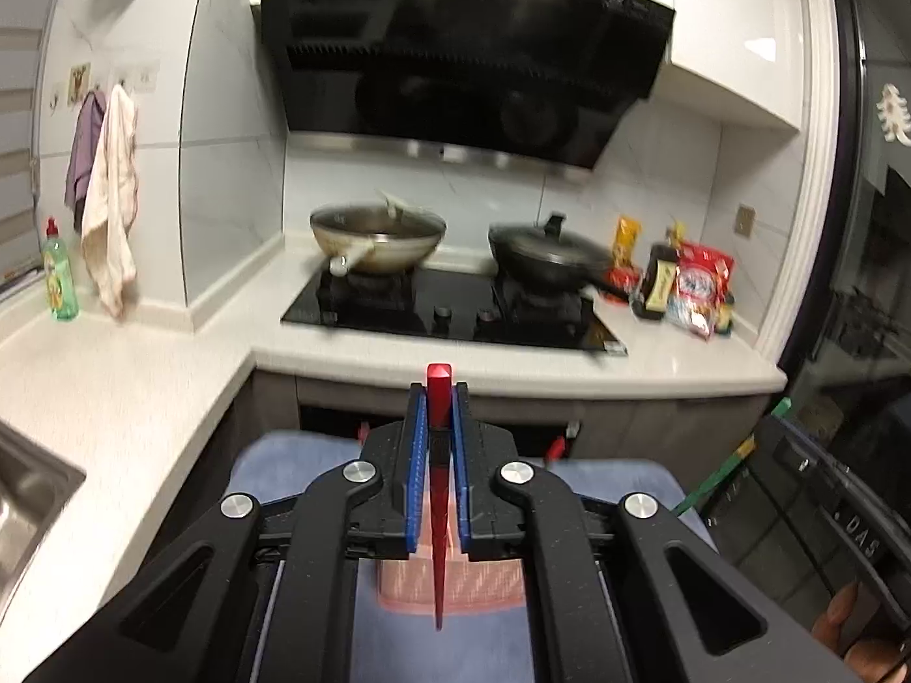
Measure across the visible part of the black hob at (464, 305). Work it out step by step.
True size ≈ 73.2 cm
Endpoints: (302, 291), (598, 318)
Size in the image = √((598 − 302)² + (318 − 291)²) = 297 px
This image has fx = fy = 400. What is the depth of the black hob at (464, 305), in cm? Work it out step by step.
Distance from the camera = focal length × true size / size in the image = 400 × 73.2 / 297 = 98.6 cm
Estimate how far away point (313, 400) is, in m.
0.734
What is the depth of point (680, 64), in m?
0.675
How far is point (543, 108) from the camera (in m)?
0.946
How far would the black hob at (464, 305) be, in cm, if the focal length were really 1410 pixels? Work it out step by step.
Distance from the camera = focal length × true size / size in the image = 1410 × 73.2 / 297 = 347.5 cm
